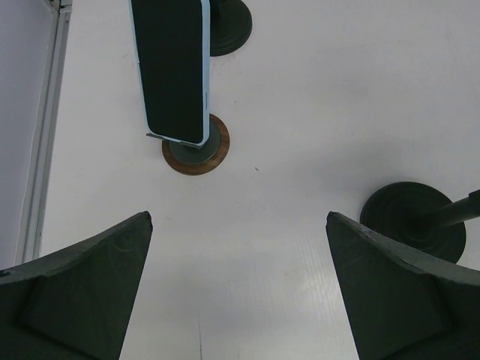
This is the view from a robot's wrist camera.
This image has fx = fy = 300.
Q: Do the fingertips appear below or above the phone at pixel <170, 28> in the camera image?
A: below
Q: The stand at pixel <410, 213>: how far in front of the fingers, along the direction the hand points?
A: roughly 106 mm
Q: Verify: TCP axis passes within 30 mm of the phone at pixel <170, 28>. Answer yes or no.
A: no
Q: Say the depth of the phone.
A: roughly 258 mm
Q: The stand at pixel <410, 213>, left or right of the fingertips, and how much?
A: 196 mm right
